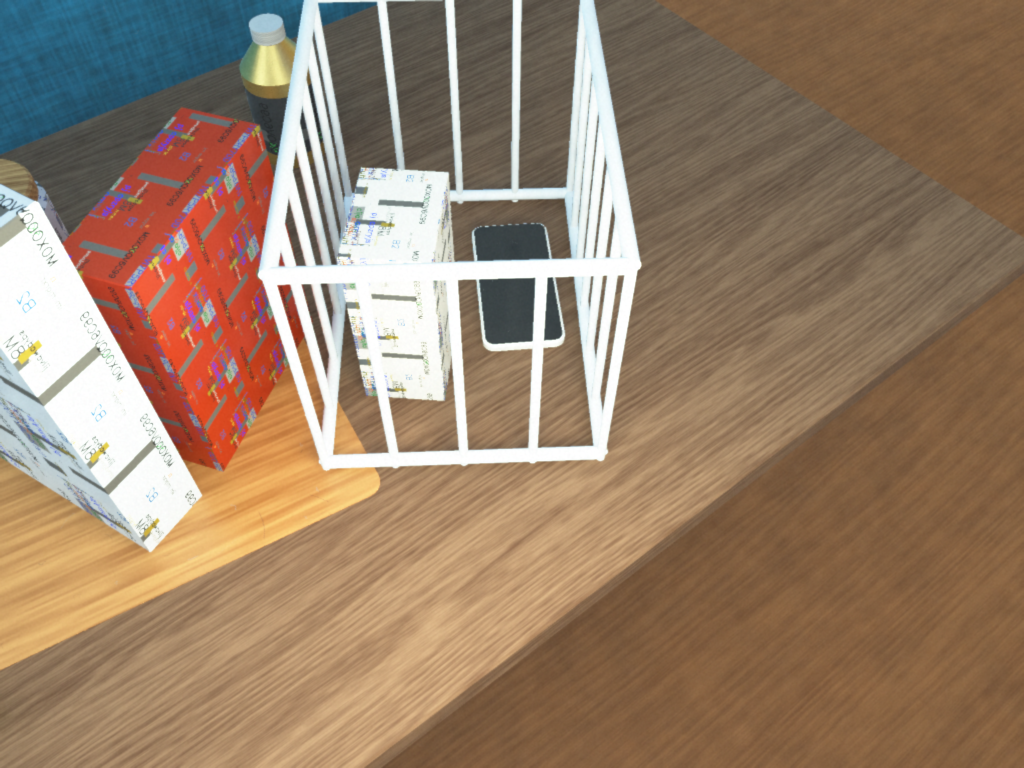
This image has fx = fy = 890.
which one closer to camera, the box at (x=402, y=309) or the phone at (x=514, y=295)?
box
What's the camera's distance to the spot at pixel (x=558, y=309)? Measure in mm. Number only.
772
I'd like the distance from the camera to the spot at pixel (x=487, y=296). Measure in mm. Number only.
780
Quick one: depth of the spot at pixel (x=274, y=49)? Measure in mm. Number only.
805
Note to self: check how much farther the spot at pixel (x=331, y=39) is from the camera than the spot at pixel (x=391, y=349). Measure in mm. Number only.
348
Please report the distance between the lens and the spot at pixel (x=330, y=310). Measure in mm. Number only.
781
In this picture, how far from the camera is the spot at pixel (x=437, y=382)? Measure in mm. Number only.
703
